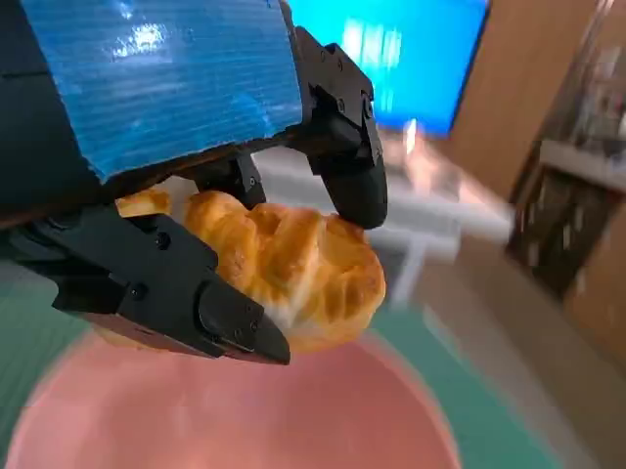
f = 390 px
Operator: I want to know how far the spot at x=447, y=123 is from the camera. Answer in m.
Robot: The camera is 1.016m from the spot at x=447, y=123.
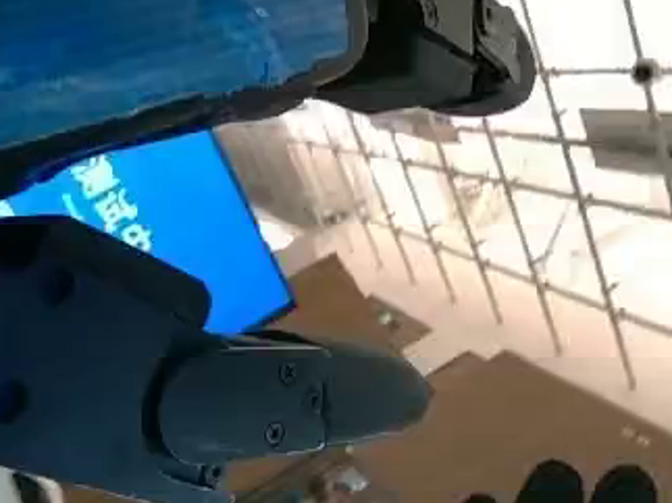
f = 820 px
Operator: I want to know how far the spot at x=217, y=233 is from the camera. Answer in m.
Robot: The camera is 1.195m from the spot at x=217, y=233.
